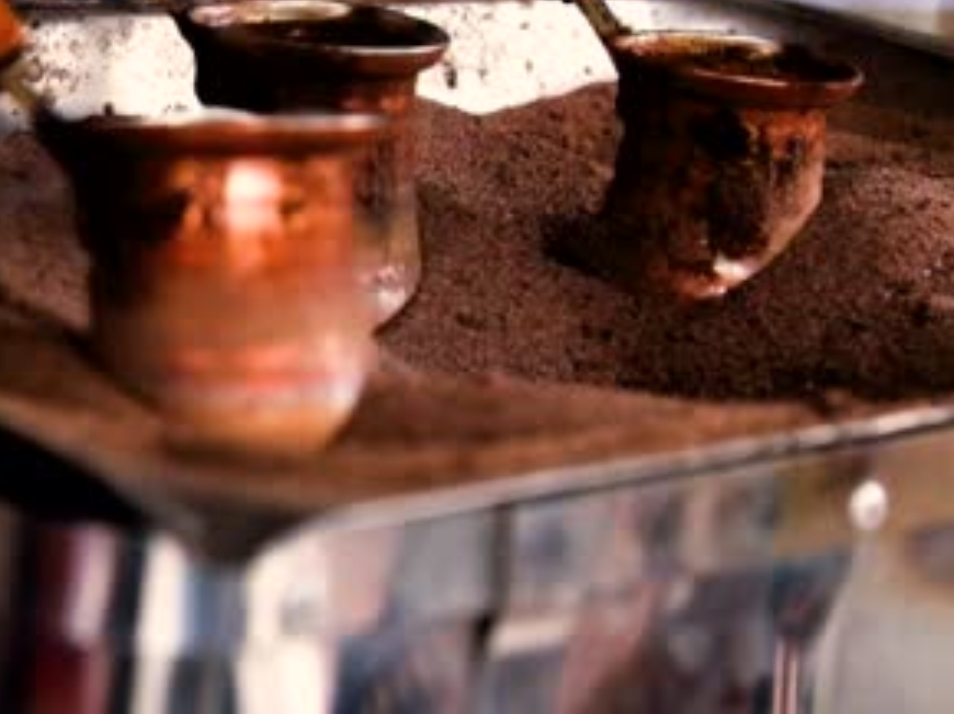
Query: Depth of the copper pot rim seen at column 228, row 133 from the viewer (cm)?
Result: around 90.5 cm
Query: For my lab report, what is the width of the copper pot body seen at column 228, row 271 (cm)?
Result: around 7.6 cm
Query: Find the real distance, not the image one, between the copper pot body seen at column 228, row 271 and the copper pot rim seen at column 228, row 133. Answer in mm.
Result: around 31 mm
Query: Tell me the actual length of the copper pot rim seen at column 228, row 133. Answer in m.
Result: around 0.073 m
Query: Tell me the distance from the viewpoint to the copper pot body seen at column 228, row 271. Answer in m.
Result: around 0.896 m
